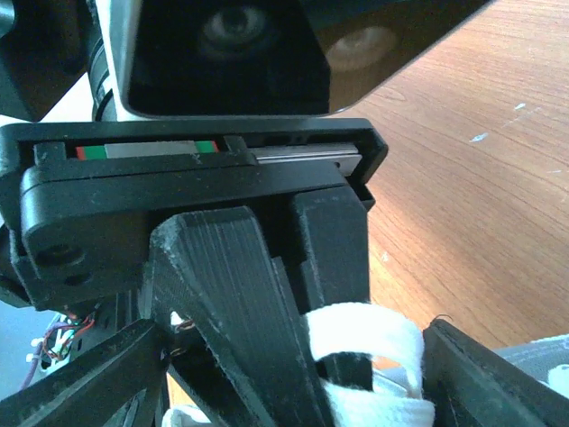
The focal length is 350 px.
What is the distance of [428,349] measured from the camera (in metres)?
0.085

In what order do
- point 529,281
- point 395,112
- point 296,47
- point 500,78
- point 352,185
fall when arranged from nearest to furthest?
point 296,47
point 352,185
point 529,281
point 500,78
point 395,112

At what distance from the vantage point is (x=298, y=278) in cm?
7.8

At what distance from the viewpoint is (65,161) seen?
0.216ft

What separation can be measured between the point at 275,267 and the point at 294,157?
0.038 metres

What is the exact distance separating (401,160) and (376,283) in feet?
0.381

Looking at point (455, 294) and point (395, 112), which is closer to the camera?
point (455, 294)

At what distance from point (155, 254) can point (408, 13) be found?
2.28 inches

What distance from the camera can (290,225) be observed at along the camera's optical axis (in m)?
0.081

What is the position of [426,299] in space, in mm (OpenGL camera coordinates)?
(89, -54, -219)

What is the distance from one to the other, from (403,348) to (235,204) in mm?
45

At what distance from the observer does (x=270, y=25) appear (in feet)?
0.132

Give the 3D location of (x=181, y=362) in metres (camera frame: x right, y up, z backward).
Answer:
(-0.029, -0.041, -0.098)

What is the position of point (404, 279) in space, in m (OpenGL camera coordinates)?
(0.080, -0.044, -0.235)

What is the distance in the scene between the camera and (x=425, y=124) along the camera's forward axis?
31.4 centimetres

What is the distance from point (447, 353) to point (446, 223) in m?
0.188

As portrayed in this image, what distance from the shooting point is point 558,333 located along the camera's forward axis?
0.569ft

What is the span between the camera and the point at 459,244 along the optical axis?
23.0cm

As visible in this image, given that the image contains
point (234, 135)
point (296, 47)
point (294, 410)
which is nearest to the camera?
point (296, 47)

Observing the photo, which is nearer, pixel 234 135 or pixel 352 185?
pixel 234 135

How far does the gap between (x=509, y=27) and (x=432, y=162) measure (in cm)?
17.3

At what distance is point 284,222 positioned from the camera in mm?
83

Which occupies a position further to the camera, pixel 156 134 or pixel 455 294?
pixel 455 294
